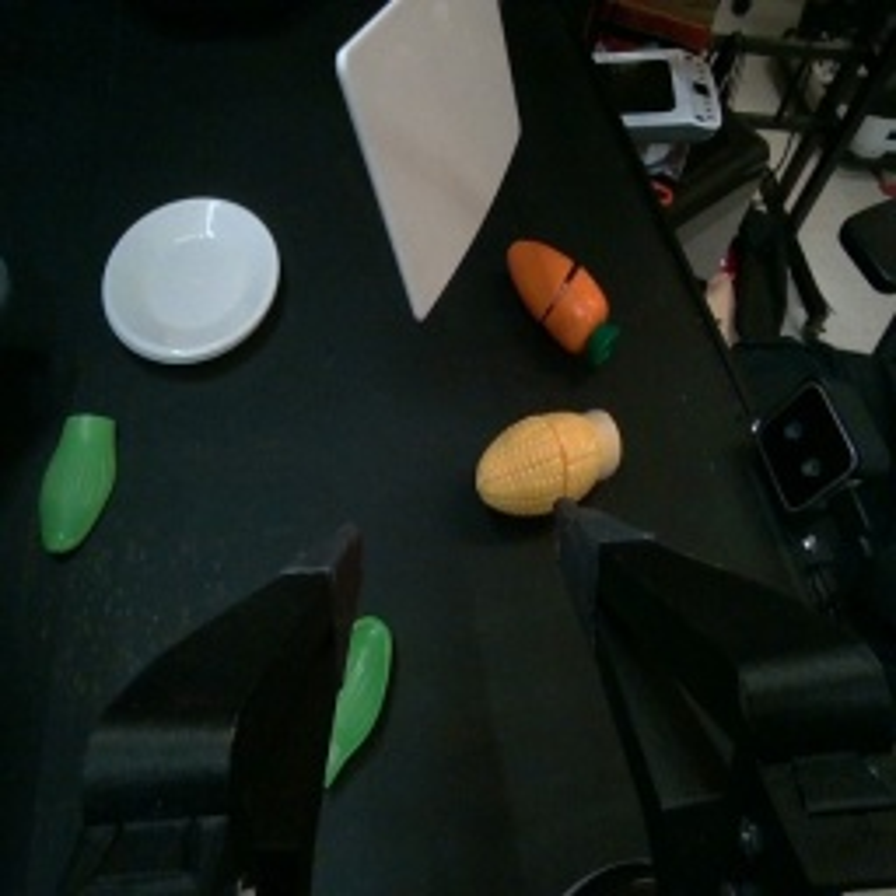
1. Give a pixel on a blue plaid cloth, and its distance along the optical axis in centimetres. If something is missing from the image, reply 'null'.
null
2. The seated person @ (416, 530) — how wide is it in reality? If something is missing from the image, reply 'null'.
null
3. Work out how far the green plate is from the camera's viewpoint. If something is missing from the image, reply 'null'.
null
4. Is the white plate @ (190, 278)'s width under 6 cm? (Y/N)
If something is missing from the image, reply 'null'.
N
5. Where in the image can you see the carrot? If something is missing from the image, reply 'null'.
(561, 295)
